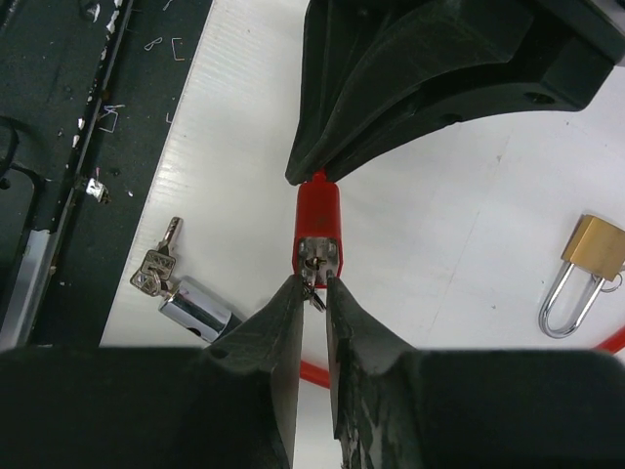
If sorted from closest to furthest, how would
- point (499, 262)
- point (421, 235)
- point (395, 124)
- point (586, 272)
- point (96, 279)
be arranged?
point (395, 124) → point (96, 279) → point (421, 235) → point (499, 262) → point (586, 272)

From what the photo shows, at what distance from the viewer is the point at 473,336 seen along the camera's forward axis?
0.334 m

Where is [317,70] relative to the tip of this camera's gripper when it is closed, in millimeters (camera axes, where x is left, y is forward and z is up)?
(-2, 14, 90)

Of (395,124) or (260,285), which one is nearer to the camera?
(395,124)

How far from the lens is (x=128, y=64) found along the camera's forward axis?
0.234 m

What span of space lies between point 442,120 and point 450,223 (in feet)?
0.620

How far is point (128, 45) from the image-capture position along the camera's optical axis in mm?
232

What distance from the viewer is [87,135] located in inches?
9.03

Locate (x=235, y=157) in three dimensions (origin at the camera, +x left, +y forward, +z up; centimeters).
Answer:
(5.2, 24.7, 5.2)

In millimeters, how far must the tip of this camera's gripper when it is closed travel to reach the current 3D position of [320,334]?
150

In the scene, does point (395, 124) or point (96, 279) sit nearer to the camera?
point (395, 124)

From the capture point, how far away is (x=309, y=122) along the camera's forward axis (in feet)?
0.552

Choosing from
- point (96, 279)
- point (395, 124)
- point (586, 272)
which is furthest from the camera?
point (586, 272)

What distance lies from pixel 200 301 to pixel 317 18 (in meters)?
0.173

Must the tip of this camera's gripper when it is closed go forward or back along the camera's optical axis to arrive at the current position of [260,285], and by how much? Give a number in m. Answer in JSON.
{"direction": "forward", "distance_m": 0.119}

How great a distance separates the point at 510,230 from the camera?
323 millimetres

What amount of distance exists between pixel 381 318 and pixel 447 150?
139mm

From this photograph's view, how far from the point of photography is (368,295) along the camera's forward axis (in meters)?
0.295

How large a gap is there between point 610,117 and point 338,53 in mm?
315

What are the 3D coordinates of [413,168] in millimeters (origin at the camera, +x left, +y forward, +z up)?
(-73, 285, 53)

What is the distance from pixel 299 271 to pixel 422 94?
76 millimetres

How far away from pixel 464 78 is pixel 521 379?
3.90 inches

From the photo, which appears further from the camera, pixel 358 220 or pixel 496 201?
pixel 496 201

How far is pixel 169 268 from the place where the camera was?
23.5cm

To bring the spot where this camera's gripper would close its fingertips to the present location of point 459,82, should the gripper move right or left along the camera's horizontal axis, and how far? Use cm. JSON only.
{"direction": "right", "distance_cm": 4.3}

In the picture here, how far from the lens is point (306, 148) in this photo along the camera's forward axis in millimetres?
166

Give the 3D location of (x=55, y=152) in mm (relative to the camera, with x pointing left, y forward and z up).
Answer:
(149, 216, 49)
